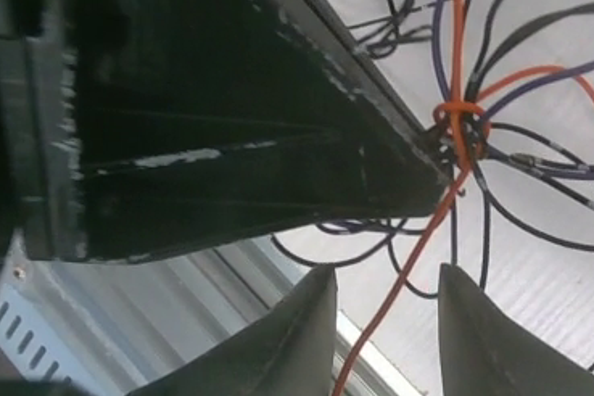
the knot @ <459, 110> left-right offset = 0.7 inches to the right
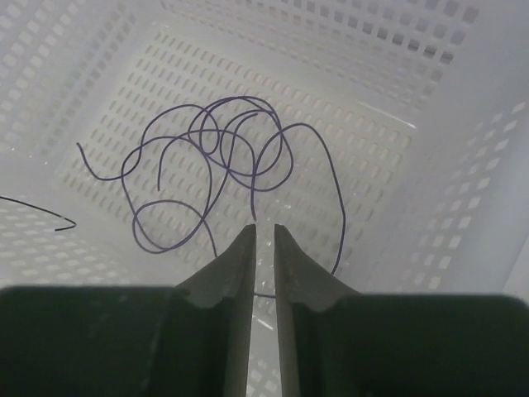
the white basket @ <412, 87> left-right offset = 4.5 inches to the right
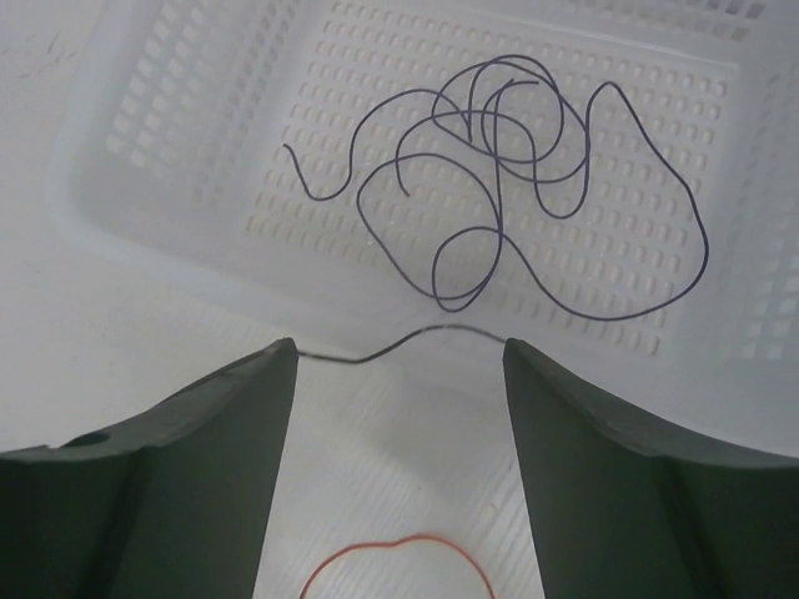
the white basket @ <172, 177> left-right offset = 4.8 inches to the left
